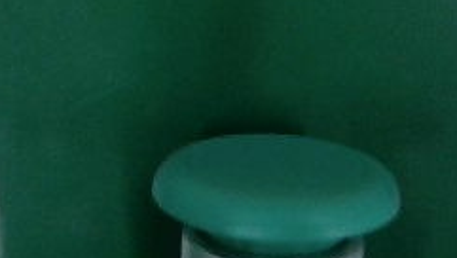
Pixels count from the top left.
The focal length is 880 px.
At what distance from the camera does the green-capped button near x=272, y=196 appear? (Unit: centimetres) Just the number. 14.3
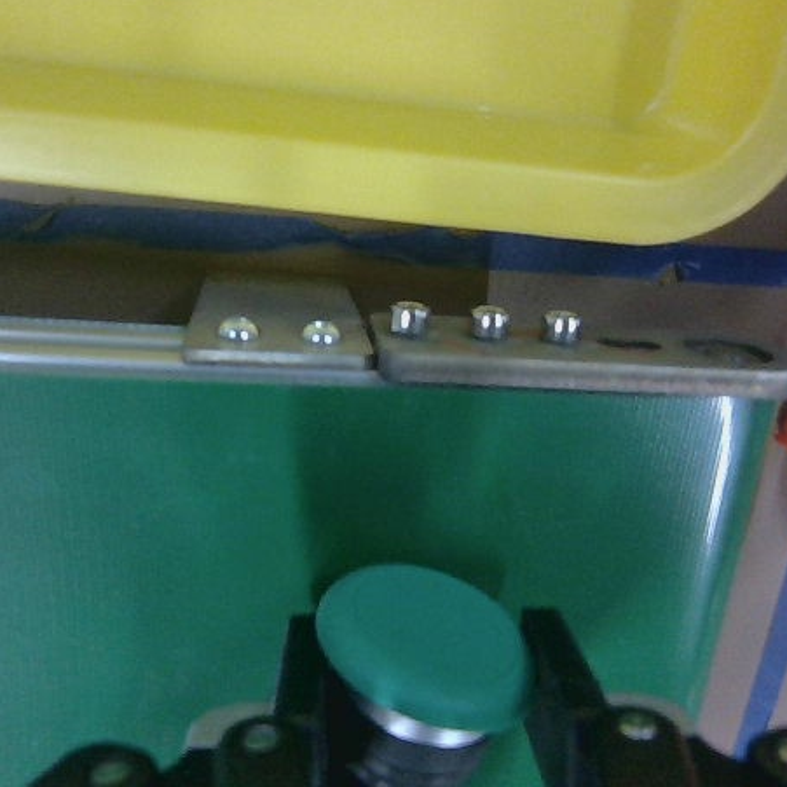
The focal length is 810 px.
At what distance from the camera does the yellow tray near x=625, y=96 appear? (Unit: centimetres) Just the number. 19.3
